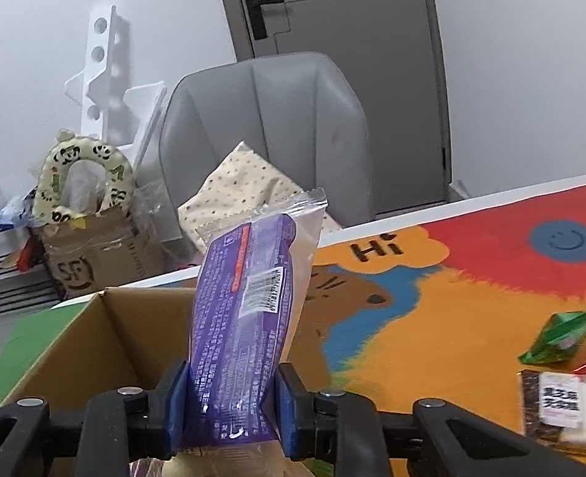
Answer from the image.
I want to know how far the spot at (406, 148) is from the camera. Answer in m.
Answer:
approx. 2.04 meters
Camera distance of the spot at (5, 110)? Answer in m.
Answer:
approx. 1.66 meters
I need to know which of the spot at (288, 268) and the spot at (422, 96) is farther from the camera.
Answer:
the spot at (422, 96)
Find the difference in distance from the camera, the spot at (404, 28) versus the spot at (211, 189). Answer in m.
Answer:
approx. 0.80 meters
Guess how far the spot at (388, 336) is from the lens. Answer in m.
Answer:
approx. 0.38 meters
